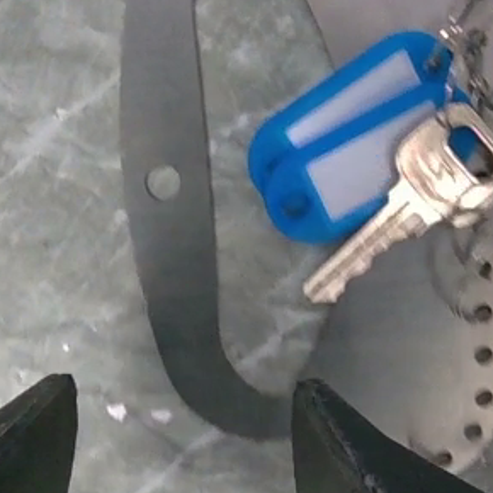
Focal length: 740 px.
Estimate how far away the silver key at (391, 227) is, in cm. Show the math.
True size ≈ 5.2 cm
Endpoints: (318, 301), (490, 129)
Apparent size = sqrt((490 - 318)^2 + (301 - 129)^2) = 243 px
Depth = focal length * true size / apparent size = 740 * 5.2 / 243 = 15.8 cm
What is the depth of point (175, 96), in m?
0.163
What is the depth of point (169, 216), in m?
0.168
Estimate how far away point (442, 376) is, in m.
0.173
